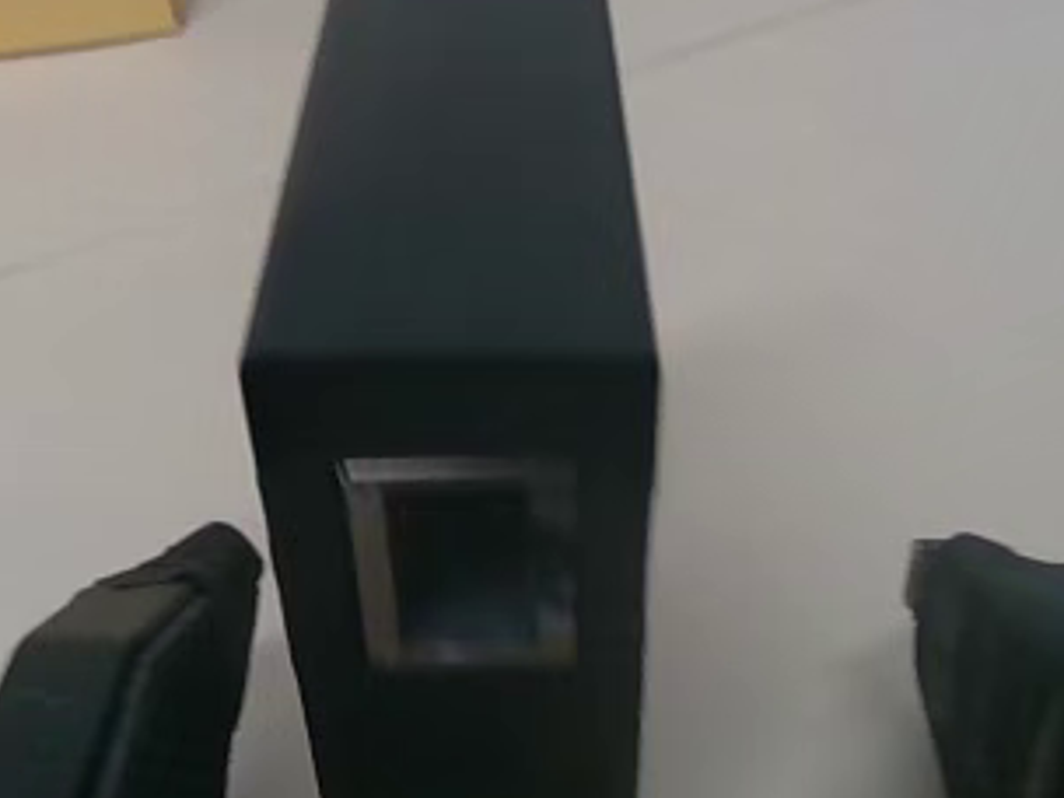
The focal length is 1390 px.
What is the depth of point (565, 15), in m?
0.096
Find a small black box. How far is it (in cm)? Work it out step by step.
Position in the image: (453, 362)
Edge pixels: (260, 477), (652, 477)
Apparent size = 652 − 260 = 392 px
True size ≈ 1.8 cm
Depth = focal length × true size / apparent size = 1390 × 1.8 / 392 = 6.4 cm
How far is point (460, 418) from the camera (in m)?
0.064
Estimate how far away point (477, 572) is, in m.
0.068
